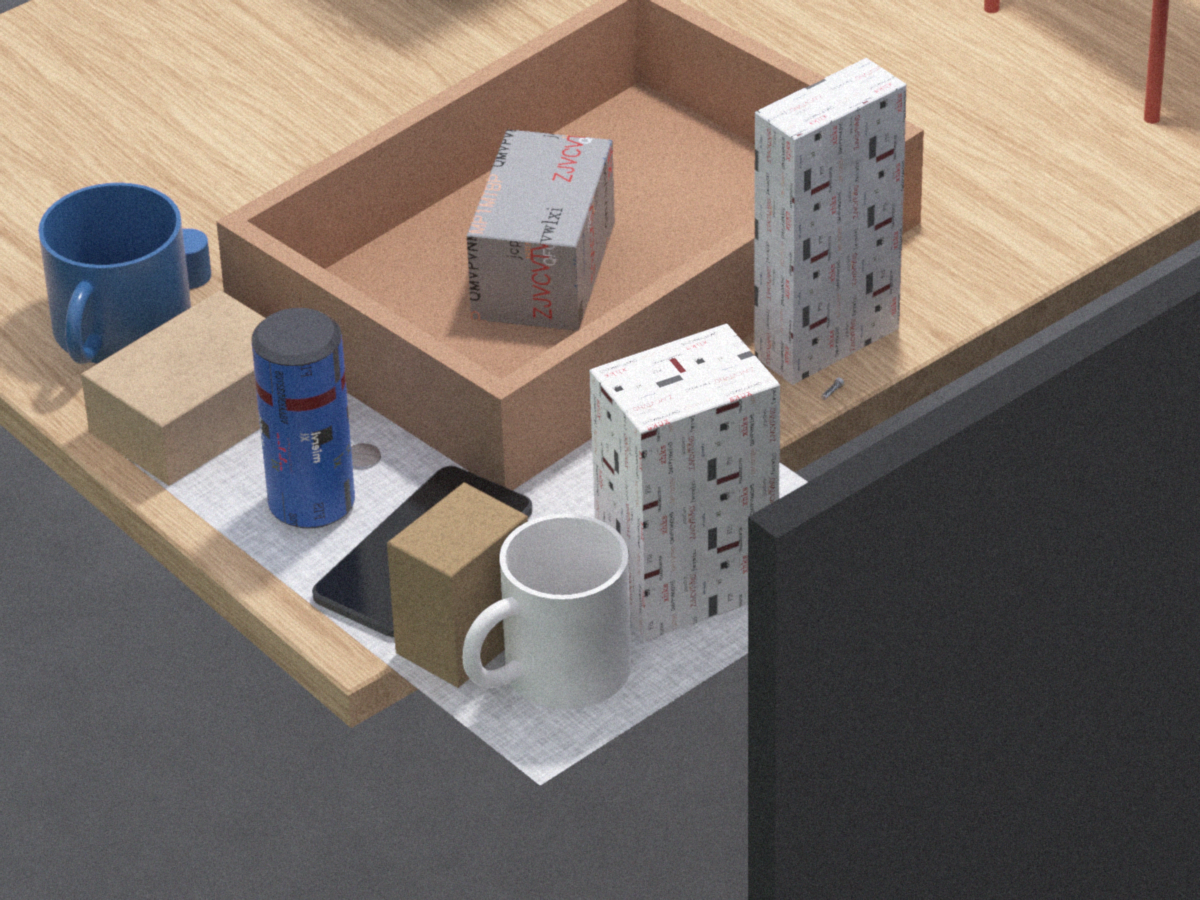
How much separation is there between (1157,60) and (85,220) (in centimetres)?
72.3

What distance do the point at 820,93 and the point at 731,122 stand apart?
11.48 inches

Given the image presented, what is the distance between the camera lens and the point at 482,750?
356.5 cm

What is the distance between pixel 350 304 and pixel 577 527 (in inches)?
10.16

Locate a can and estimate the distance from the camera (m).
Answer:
(303,417), 2.355 m

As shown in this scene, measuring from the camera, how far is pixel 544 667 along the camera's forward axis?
227.2 cm

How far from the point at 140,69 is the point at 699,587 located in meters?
0.696

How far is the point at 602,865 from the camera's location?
345.2 cm

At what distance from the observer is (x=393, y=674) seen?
232.4cm

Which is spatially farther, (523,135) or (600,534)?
(523,135)

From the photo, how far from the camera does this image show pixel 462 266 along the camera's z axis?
2.608 meters

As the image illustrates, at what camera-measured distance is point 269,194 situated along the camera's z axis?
255.2cm

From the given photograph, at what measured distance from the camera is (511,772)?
3.543m

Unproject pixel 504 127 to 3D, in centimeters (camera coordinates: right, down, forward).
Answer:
(-6.4, -21.6, 267.9)

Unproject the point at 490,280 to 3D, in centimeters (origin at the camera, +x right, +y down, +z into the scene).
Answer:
(-7.0, -10.8, 254.0)

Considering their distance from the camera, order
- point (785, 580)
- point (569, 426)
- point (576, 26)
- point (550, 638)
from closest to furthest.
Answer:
point (785, 580) < point (550, 638) < point (569, 426) < point (576, 26)

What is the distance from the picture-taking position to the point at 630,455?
225.6 centimetres

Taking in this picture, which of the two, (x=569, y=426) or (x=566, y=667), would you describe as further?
(x=569, y=426)
